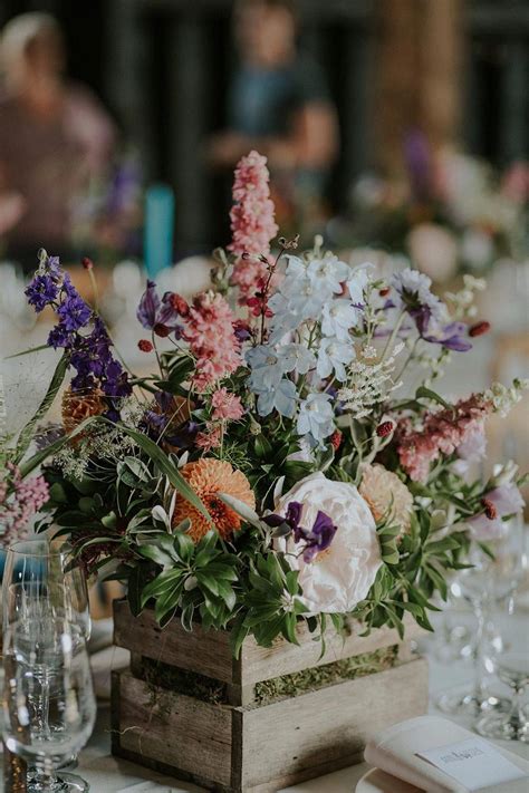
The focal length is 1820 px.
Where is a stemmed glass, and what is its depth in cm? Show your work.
Position in the image: (482, 600)
Edge pixels: (467, 712), (513, 518)
Size in pixels = √((513 - 467)² + (712 - 518)²) = 199 px
True size ≈ 19.8 cm
Depth = focal length × true size / size in pixels = 1820 × 19.8 / 199 = 181.1 cm
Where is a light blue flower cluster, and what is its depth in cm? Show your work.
Position in the image: (318, 356)
Edge pixels: (287, 416), (332, 255)
Size in pixels = √((332 - 287)² + (416 - 255)²) = 167 px
True size ≈ 13.3 cm
Depth = focal length × true size / size in pixels = 1820 × 13.3 / 167 = 144.9 cm
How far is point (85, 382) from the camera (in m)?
1.499
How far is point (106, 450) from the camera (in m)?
1.463
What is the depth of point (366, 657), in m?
1.612
